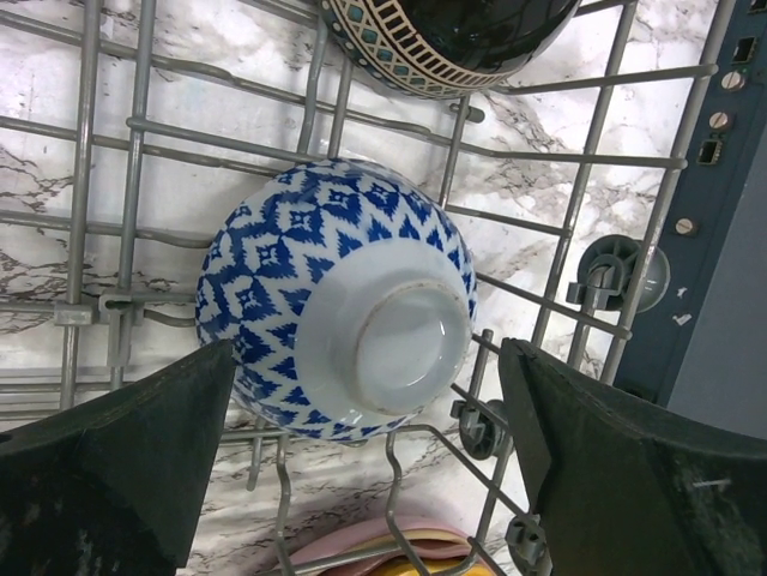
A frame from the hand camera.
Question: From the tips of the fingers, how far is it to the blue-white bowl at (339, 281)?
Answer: Approximately 24mm.

